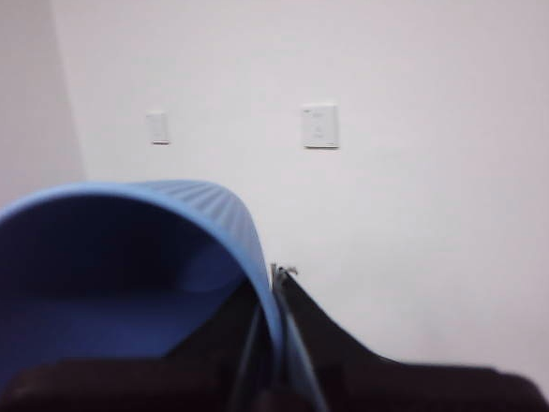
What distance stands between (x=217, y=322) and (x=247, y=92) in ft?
3.105

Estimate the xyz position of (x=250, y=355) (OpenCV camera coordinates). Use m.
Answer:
(-0.005, 0.032, 0.092)

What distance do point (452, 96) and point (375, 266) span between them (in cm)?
39.7

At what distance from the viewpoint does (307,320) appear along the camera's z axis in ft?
0.318

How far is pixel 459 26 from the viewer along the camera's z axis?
737 mm

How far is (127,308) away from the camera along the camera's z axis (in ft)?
0.568

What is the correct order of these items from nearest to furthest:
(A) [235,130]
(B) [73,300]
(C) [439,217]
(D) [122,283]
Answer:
(B) [73,300]
(D) [122,283]
(C) [439,217]
(A) [235,130]

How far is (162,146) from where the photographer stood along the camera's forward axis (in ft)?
3.748

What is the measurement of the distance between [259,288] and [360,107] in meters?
0.829

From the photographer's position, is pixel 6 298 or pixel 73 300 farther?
pixel 73 300

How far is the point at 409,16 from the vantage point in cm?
77.7

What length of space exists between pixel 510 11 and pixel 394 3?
197mm

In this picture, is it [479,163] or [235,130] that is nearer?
[479,163]

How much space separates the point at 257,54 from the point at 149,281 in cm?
85.5

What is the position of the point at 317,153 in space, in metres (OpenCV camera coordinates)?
(0.097, -0.120, 0.954)

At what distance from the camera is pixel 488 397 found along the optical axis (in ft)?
0.181

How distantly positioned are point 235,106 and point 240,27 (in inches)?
6.94

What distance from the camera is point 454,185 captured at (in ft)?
2.698

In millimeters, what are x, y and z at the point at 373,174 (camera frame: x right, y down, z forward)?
(212, -67, 903)

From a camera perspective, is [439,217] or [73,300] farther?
[439,217]

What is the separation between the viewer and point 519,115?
2.392ft

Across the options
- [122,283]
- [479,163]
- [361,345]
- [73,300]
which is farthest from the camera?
[479,163]

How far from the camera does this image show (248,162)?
1.040 metres
